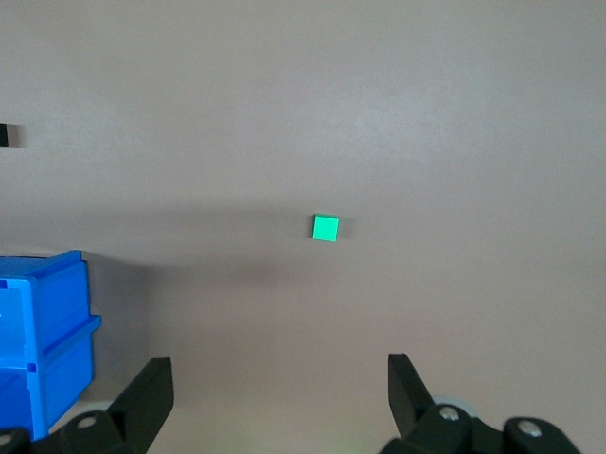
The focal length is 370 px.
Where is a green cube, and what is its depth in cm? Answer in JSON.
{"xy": [325, 224], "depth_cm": 56.2}
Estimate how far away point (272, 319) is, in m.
0.626
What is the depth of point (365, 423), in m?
0.658
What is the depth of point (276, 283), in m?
0.613
